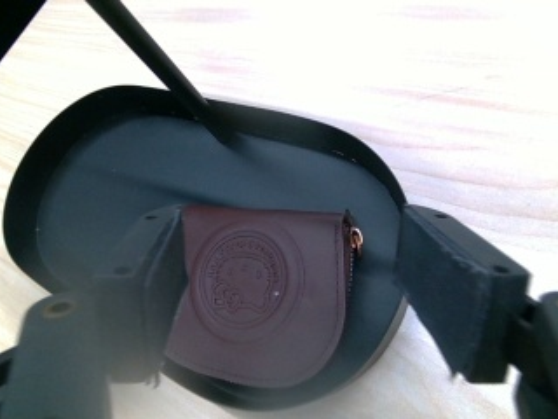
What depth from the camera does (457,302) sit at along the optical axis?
78 millimetres

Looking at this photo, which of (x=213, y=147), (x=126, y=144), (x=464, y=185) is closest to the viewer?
(x=464, y=185)

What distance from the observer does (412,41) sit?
247 millimetres

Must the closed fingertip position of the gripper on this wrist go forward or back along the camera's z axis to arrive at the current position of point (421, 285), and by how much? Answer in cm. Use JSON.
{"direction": "back", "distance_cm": 2.0}

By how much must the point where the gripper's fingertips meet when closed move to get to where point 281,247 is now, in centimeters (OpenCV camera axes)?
(-0.1, 1.2, 7.3)

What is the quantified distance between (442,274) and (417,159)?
14.4 centimetres

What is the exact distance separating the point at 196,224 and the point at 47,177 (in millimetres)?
176

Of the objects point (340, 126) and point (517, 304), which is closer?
point (517, 304)

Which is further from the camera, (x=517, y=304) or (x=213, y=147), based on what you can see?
(x=213, y=147)

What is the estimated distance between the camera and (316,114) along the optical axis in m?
0.248

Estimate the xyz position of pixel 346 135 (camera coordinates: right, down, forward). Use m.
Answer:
(0.035, -0.039, 0.201)

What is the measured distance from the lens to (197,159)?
0.262m

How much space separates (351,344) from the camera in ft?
0.606

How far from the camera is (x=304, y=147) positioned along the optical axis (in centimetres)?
23.5

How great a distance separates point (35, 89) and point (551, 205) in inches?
17.30

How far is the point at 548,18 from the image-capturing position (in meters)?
0.223

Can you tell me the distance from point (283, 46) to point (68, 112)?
17.5 cm

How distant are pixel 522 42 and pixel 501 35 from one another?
0.040ft

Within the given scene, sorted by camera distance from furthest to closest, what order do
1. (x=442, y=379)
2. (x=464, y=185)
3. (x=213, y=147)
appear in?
(x=213, y=147) → (x=464, y=185) → (x=442, y=379)

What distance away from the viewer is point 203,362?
0.181 metres

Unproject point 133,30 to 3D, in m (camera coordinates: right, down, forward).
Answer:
(-0.069, -0.085, 0.176)

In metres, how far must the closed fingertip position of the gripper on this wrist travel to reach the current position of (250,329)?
0.084

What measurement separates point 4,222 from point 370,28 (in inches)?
11.54

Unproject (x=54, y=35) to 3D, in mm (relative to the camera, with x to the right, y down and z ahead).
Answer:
(-247, -192, 402)

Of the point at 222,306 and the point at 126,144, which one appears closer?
the point at 222,306

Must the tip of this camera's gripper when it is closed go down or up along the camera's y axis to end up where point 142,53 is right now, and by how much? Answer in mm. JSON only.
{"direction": "up", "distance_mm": 84}

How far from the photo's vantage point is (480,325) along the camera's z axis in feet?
0.236
